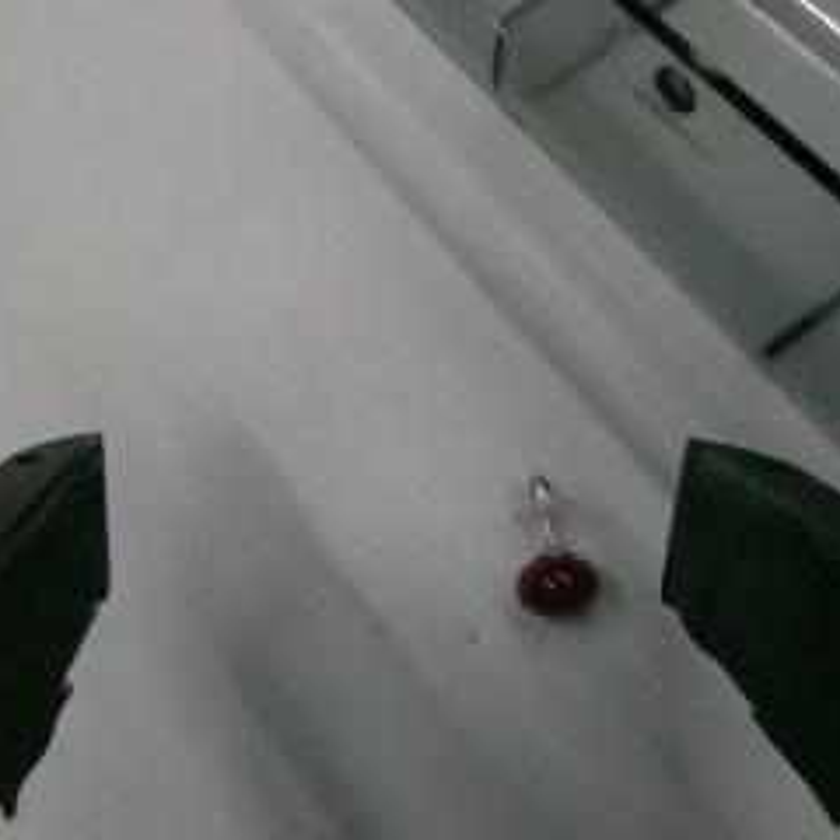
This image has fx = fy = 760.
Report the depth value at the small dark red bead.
10.7 cm
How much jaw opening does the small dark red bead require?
1.1 cm
